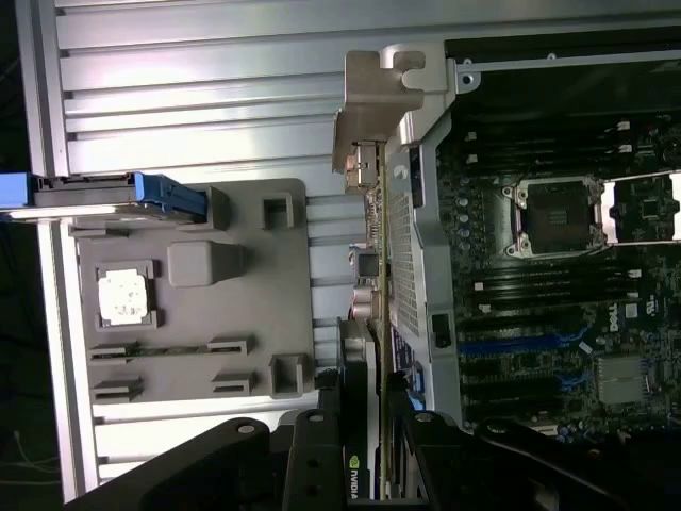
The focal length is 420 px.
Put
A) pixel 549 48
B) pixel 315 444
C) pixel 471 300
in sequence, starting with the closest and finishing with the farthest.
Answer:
pixel 315 444 → pixel 549 48 → pixel 471 300

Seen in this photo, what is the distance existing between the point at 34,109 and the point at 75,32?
0.277 feet

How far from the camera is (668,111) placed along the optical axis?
1.270 feet

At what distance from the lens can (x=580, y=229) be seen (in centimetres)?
39.3

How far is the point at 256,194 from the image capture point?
402 millimetres

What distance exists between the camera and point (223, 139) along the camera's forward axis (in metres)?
0.41

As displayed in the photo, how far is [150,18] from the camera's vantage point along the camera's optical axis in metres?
0.40

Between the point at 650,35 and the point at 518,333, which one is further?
the point at 518,333

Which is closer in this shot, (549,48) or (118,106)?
(549,48)

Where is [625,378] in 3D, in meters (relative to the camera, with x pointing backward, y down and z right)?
(-0.392, 0.111, 0.270)

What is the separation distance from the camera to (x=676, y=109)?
0.38 metres

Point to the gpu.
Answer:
(380, 266)

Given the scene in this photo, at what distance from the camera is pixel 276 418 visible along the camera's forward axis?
41.2 cm

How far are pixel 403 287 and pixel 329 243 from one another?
0.12m

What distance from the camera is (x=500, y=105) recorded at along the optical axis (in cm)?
33.2

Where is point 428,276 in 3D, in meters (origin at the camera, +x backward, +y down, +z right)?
(-0.243, 0.009, 0.051)

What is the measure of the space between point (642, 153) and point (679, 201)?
0.07 meters

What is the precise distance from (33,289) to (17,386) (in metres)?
0.30
